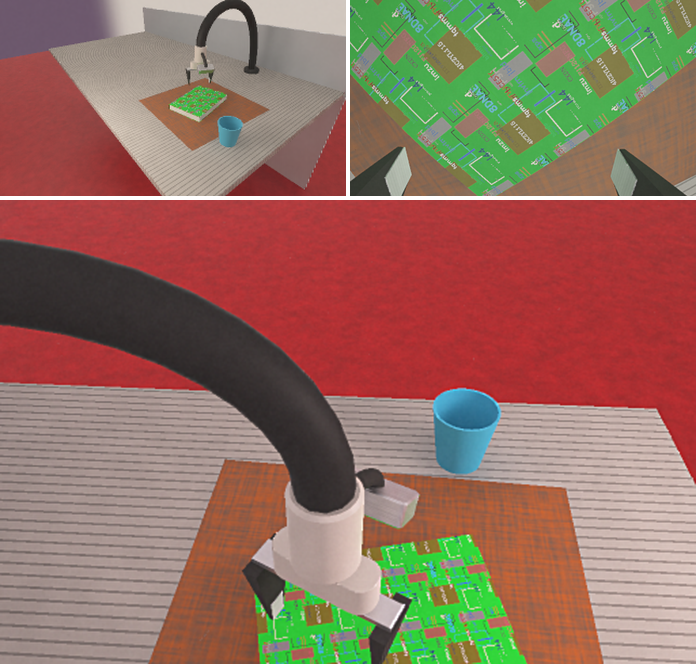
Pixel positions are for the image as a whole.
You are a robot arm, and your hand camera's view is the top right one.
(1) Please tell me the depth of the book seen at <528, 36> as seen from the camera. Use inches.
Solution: 5 in.
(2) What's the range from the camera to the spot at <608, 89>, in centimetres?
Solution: It's about 15 cm away.
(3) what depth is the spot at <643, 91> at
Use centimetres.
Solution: 15 cm from the camera.
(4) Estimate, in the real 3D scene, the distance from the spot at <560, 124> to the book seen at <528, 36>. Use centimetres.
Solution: Estimated: 6 cm.
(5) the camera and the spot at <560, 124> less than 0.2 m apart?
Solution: Yes
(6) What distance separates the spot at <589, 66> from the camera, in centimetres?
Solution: I'd say 14 cm.
